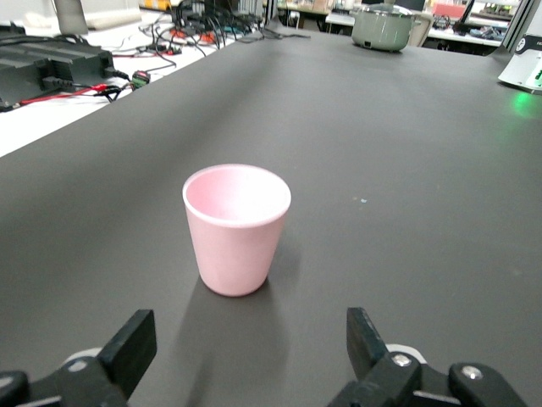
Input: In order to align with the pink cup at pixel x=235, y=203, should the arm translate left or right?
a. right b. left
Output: b.
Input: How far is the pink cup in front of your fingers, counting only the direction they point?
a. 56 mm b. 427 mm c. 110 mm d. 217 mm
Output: c.
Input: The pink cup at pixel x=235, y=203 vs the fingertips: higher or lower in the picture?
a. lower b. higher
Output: b.
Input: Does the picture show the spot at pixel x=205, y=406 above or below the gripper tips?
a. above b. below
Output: b.
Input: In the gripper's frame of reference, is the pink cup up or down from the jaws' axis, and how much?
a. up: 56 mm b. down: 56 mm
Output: a.
